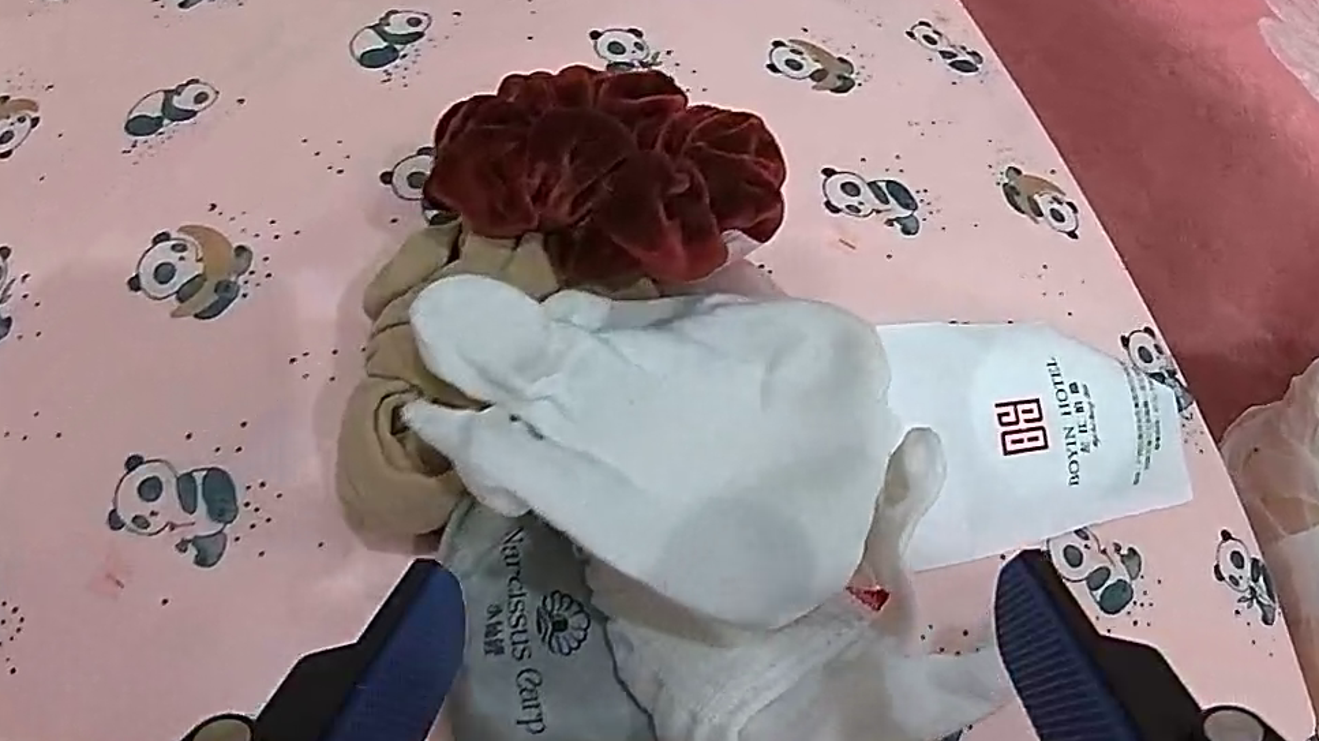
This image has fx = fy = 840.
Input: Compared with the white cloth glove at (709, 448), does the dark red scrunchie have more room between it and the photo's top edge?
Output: no
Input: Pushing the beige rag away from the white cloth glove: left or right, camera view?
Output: left
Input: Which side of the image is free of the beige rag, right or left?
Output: right
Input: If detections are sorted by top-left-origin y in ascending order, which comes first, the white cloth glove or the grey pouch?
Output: the white cloth glove
